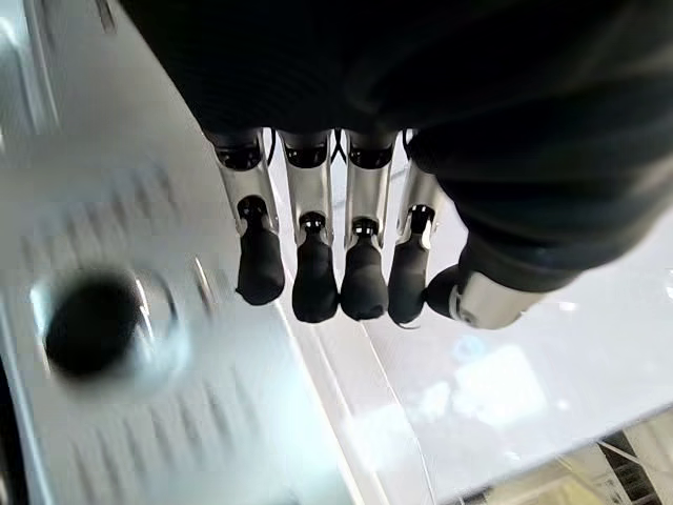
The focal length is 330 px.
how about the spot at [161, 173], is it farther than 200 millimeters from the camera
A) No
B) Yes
A
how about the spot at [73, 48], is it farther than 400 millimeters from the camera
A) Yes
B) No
B
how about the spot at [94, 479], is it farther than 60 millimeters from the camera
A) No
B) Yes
B
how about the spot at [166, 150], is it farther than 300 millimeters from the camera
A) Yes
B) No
B
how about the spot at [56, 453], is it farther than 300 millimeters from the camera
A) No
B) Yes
A
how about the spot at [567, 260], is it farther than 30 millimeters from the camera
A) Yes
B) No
A
